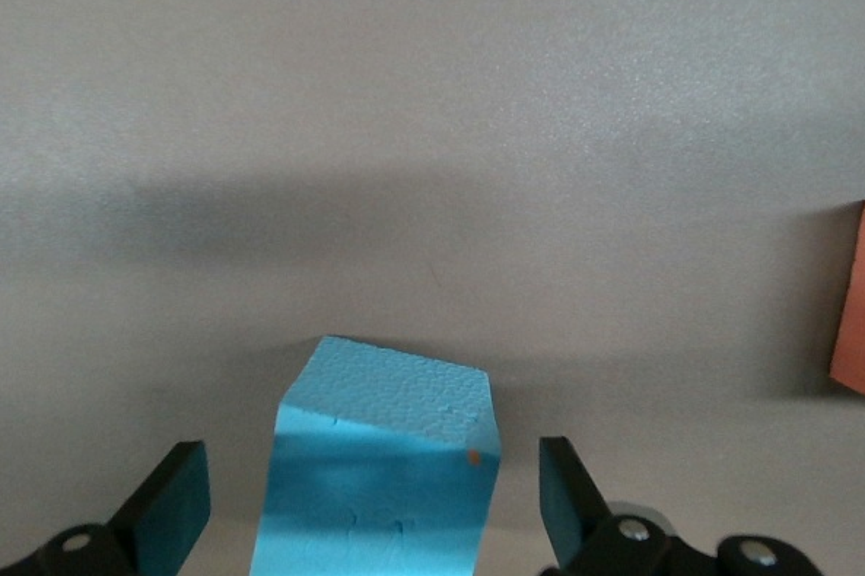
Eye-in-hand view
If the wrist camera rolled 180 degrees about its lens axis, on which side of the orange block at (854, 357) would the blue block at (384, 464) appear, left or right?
Right
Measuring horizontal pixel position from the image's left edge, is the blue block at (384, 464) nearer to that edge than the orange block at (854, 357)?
Yes
